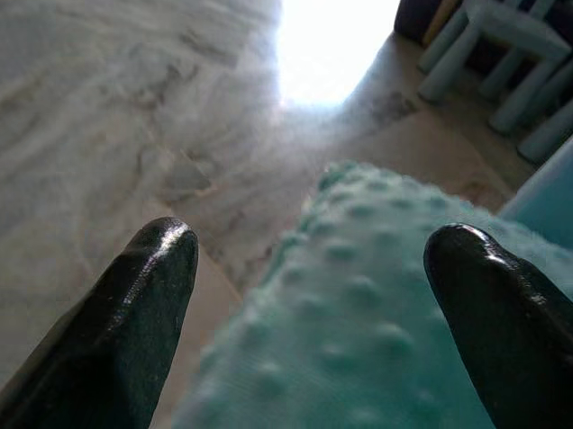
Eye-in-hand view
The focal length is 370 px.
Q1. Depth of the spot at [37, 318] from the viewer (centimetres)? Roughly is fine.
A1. 46

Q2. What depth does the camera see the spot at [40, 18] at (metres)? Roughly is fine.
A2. 0.87

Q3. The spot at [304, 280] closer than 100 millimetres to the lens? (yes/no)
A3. No.

